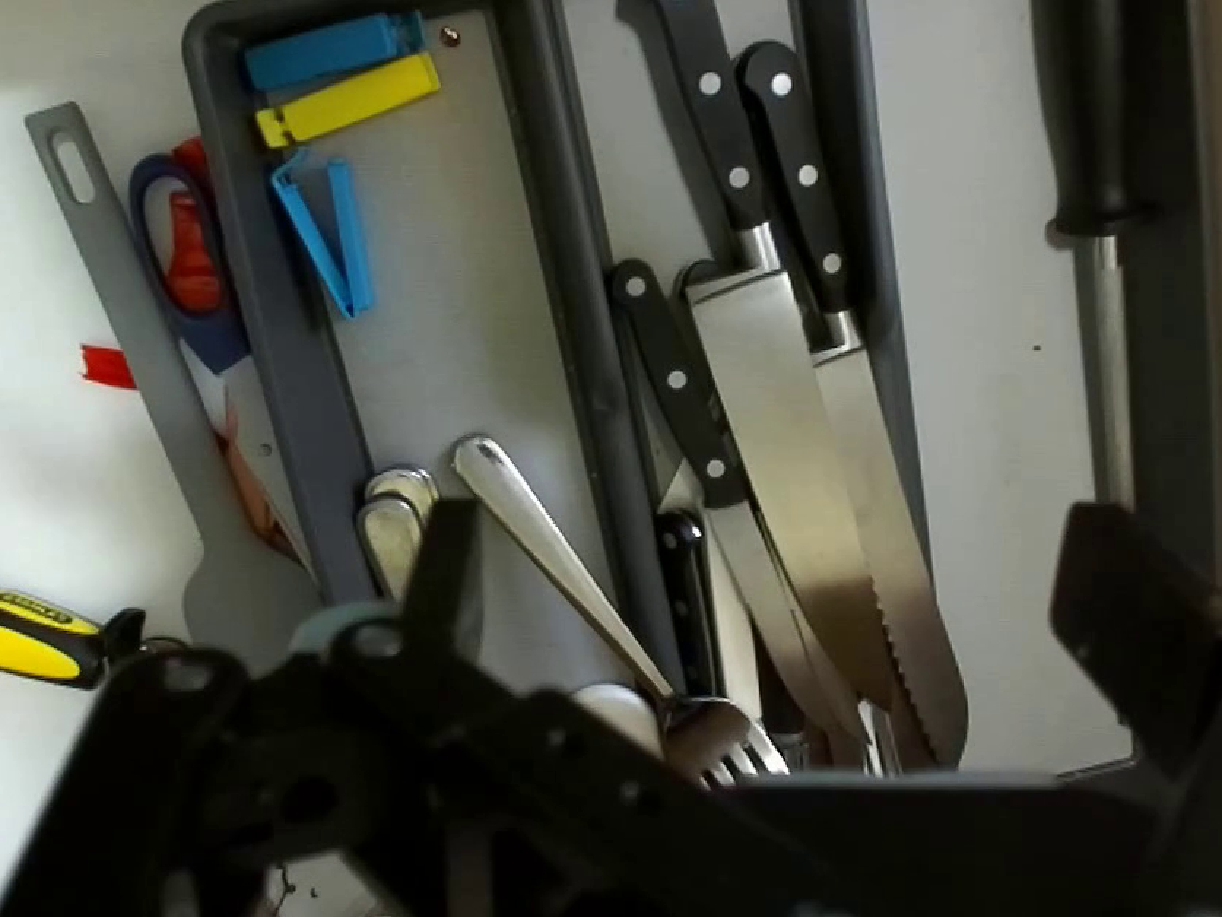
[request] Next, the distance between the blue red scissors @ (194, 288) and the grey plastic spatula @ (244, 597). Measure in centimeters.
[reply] 12.5 cm
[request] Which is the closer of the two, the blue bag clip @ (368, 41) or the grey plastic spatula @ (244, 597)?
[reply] The blue bag clip
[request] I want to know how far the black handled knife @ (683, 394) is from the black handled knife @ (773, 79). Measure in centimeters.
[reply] 11.8 cm
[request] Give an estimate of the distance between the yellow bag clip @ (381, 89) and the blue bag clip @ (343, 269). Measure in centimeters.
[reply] 6.5 cm
